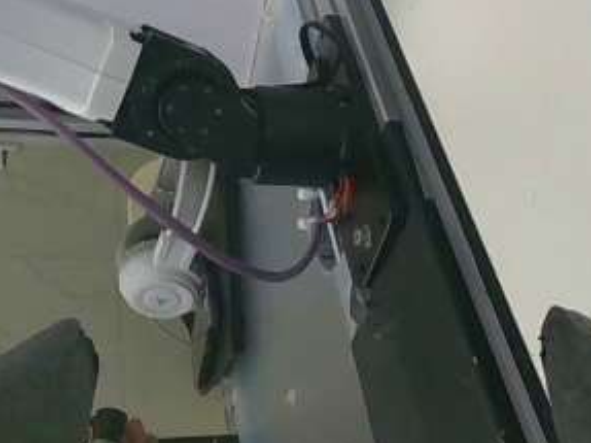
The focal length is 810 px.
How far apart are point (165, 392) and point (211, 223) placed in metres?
2.206

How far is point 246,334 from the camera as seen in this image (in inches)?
33.26

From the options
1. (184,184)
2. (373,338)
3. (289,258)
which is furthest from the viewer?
(184,184)

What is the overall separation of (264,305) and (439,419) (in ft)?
1.307

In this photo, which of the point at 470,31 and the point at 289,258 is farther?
the point at 289,258

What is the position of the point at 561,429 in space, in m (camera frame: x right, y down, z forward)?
(0.046, 0.036, 0.136)

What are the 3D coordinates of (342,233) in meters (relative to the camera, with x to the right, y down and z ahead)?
(0.031, 0.008, 0.512)

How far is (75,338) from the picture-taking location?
138 mm

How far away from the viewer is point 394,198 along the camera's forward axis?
1.441ft

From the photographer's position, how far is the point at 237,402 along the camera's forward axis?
2.913 ft

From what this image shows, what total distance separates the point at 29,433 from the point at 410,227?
328mm

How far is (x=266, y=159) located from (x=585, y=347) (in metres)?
0.380

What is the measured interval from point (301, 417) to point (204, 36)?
1.313 feet

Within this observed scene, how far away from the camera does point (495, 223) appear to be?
0.342 m

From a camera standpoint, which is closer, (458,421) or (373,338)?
(458,421)

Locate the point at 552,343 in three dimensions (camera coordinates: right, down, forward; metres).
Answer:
(0.046, 0.022, 0.142)

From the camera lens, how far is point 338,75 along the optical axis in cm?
53.4

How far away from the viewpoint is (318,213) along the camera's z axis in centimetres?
60.0

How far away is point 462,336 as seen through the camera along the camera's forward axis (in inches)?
14.37

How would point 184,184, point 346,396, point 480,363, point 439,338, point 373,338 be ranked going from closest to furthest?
1. point 480,363
2. point 439,338
3. point 373,338
4. point 346,396
5. point 184,184

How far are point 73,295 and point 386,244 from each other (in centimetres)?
286.5

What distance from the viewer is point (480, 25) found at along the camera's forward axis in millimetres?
361
